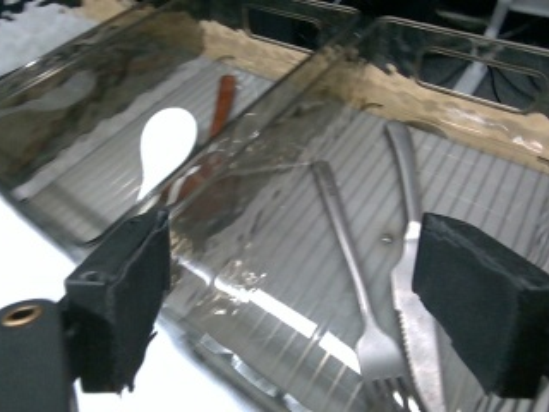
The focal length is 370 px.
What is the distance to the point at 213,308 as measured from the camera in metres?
0.220

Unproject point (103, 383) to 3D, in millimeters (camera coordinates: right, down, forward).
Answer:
(-31, 32, 65)

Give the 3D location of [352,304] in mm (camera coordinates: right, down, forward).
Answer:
(45, 57, 217)

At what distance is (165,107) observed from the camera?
1.136ft

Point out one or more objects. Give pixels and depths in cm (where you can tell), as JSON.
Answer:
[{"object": "brown spoon", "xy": [223, 95], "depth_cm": 34.1}, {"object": "knife", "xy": [409, 265]}, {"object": "white spoon", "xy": [168, 141], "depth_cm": 29.5}, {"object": "metal fork", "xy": [347, 258], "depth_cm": 23.6}]

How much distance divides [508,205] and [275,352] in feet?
0.609

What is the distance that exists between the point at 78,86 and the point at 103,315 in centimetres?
29.1

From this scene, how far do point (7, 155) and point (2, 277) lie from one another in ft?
0.306

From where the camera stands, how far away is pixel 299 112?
0.248 metres

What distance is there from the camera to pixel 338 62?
27.1cm

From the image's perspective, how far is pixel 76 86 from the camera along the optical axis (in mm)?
294

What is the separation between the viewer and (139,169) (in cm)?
29.6

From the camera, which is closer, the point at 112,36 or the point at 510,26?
the point at 112,36

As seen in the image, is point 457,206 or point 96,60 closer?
point 457,206

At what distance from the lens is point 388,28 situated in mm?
283

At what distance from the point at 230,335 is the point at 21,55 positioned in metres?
0.387

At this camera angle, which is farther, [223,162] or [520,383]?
[223,162]

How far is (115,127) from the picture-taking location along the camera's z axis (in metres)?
0.326
